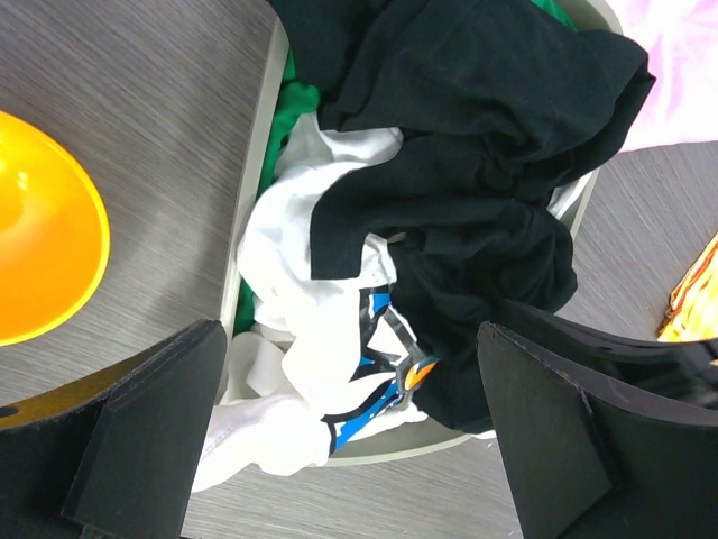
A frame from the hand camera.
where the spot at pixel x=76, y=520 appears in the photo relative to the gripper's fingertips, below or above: below
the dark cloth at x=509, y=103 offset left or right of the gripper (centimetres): right by 8.1
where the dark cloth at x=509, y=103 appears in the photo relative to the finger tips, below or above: above
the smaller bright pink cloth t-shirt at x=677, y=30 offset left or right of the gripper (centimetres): right by 26.8
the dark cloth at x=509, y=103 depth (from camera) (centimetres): 22.3
